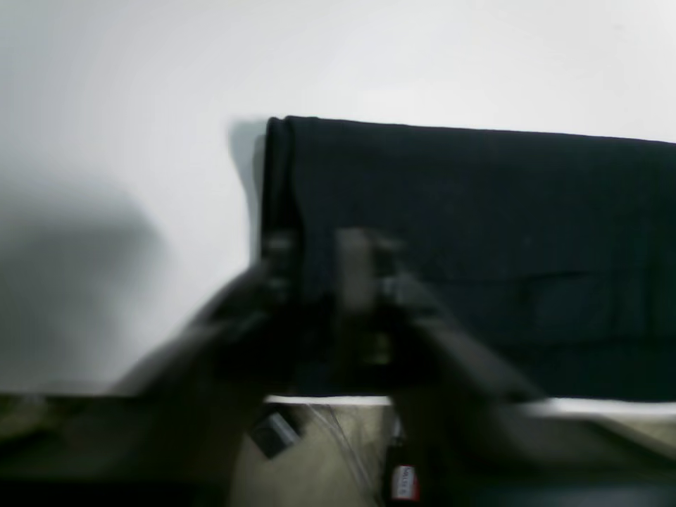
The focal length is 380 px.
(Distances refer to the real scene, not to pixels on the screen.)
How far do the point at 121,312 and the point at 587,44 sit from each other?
0.308 metres

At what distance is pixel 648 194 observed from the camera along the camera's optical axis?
213 millimetres

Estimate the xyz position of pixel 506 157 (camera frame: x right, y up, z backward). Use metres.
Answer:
(0.089, 0.051, -0.206)

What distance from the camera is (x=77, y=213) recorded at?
0.196 meters

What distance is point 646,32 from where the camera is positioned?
0.237m

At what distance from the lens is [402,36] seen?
0.219 m

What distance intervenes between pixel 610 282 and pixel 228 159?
0.215 m

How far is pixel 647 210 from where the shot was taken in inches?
8.36

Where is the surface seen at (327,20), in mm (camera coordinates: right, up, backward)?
(-6, 130, -214)

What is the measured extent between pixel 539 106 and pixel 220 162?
186 mm

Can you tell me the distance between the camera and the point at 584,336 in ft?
0.669

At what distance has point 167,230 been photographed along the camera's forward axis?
0.201 metres

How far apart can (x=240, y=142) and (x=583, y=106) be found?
0.660 ft

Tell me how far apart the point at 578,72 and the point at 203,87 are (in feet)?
0.715

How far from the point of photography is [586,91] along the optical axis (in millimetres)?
231

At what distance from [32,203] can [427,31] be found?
23.5cm

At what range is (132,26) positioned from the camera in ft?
0.665

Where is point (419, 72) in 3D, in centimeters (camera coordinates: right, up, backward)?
(4.6, 10.3, -22.0)
